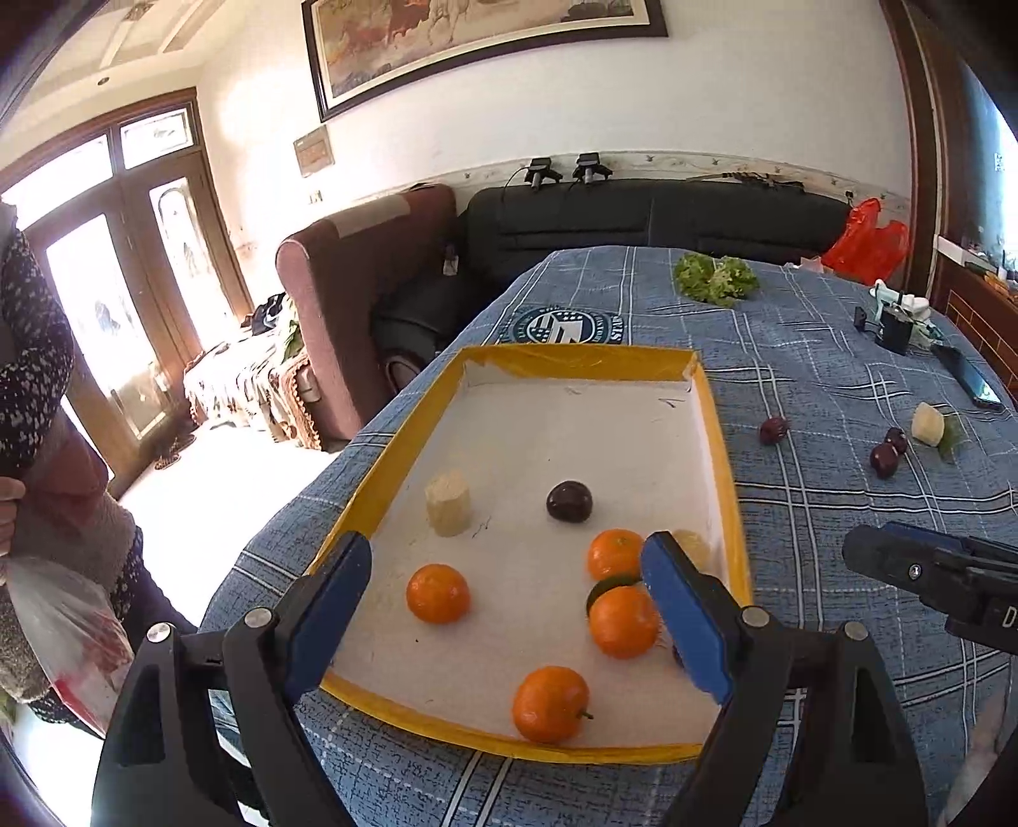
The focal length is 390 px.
Looking at this photo, which side of the red date holds the pale fruit chunk, left or right?

left

If a detector's box for the pale fruit chunk landed squarely on the red date, is the box displaced to the right or left of where it belongs?

right

